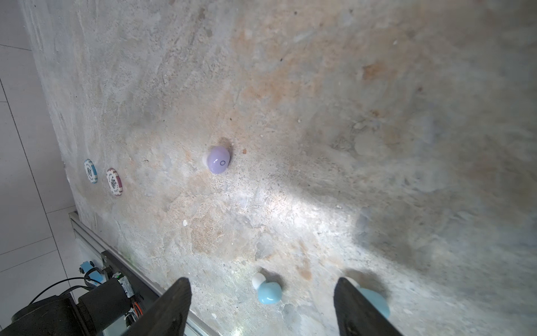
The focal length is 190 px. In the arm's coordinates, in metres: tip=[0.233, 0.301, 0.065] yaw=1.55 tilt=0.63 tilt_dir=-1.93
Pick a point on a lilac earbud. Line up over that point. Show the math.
Lilac earbud: pixel (218, 163)
Going straight down, the gripper lands at: (297, 239)
Gap right in the image ≈ -0.060 m
Gap up in the image ≈ 0.048 m
Image right, in the arm's axes = (cos(yaw), sin(yaw)) = (cos(1.55), sin(1.55)) = (0.021, 1.000)
Image up, in the arm's axes = (-sin(yaw), cos(yaw)) = (-1.000, 0.021)
Move = gap right · image right + gap up · image up = -0.060 · (0.021, 1.000) + 0.048 · (-1.000, 0.021) = (-0.049, -0.059) m
Goal = tip + move = (0.233, 0.301) + (-0.049, -0.059) = (0.184, 0.242) m
Length of the move = √((-0.049)² + (-0.059)²) = 0.077 m
Lined up before the move (within 0.02 m)? 0.077 ≥ 0.02, so no
